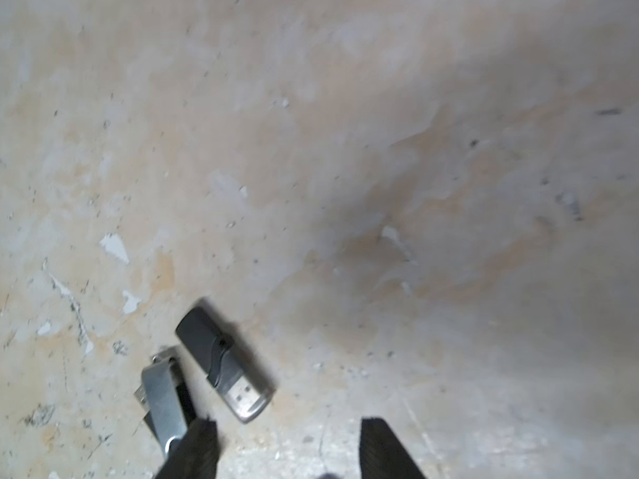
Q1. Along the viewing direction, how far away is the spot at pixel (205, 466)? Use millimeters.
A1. 81 millimeters

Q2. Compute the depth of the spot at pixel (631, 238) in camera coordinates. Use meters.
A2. 0.148 meters

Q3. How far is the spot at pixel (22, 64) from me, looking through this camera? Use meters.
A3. 0.189 meters

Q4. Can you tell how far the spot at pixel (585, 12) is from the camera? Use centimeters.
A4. 15.2 centimeters

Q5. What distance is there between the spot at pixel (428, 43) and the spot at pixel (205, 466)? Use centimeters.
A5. 16.7 centimeters

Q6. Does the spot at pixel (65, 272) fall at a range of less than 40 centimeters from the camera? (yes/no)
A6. Yes

